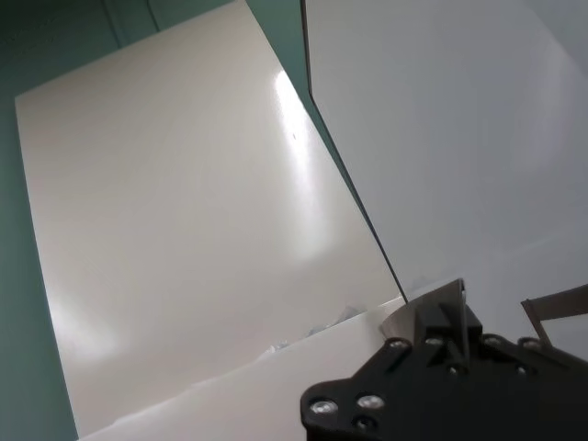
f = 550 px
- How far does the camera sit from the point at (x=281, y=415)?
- 3.4 ft
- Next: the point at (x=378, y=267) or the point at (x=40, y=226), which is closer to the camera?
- The point at (x=378, y=267)
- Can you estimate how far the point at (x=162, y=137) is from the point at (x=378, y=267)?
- 2.4 ft
